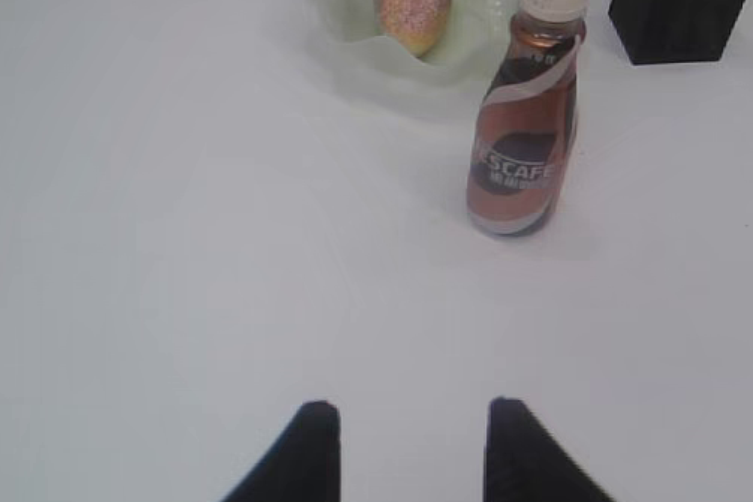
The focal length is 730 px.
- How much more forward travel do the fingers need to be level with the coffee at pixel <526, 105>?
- 29.1 cm
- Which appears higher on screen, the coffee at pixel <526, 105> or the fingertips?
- the coffee at pixel <526, 105>
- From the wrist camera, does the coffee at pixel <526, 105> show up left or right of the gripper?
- right
